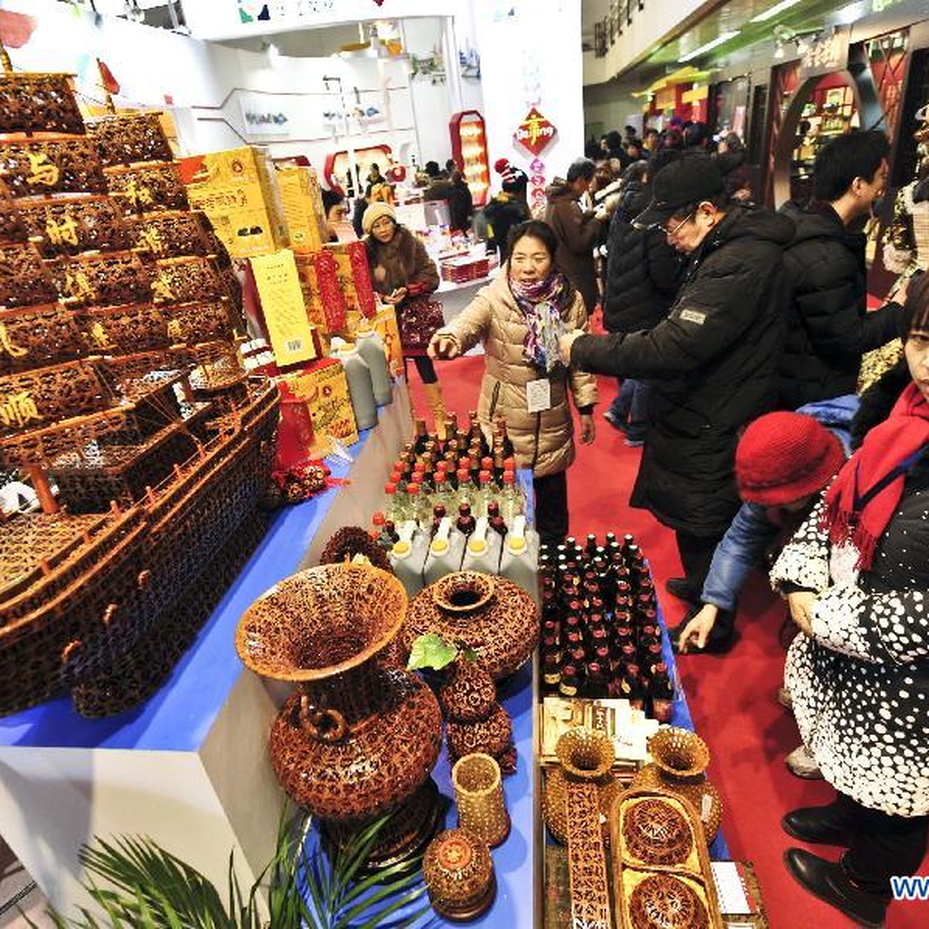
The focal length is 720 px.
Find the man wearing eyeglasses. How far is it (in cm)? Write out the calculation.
Location: (701, 354)
Endpoints: (679, 597), (710, 159)
Apparent size = √((710 - 679)² + (597 - 159)²) = 439 px
Actual size ≈ 118.3 cm
Depth = focal length × actual size / apparent size = 720 × 118.3 / 439 = 194.0 cm
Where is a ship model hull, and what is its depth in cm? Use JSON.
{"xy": [62, 605], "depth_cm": 105.1}
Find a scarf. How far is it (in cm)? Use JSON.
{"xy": [894, 459], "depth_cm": 121.2}
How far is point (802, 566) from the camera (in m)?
1.448
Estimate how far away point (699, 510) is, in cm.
216.8
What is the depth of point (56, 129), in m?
1.438
